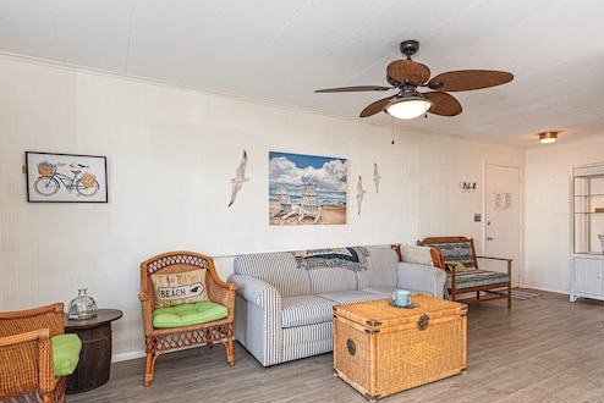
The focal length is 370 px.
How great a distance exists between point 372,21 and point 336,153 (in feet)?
7.18

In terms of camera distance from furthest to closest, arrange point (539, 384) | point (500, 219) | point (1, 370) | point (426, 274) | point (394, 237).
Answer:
point (500, 219)
point (394, 237)
point (426, 274)
point (539, 384)
point (1, 370)

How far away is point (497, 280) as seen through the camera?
464cm

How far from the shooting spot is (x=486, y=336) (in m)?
3.61

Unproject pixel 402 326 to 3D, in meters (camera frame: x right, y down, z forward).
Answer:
(0.71, 0.88, 2.50)

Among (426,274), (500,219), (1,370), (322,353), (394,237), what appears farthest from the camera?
(500,219)

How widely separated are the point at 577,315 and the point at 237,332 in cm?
410

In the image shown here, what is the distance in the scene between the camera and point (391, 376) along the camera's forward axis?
8.10ft

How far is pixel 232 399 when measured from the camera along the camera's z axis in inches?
99.3

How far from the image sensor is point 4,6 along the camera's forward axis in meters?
2.36

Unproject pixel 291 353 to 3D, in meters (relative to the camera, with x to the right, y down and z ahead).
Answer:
(-0.08, 1.30, 3.09)

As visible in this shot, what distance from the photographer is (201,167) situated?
3694 millimetres

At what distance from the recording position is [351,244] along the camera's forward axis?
4493 millimetres

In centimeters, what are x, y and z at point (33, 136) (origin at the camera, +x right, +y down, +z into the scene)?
(-210, -51, 313)

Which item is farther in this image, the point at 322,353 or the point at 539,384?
the point at 322,353

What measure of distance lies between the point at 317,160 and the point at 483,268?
3.48 m

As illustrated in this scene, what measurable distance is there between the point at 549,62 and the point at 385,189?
2338 mm

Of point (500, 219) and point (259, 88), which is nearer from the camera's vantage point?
point (259, 88)

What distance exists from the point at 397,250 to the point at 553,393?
2.39m

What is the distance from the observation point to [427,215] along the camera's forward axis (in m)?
5.15

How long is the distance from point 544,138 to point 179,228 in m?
5.06

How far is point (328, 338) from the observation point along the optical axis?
10.7 feet

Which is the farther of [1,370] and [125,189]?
[125,189]
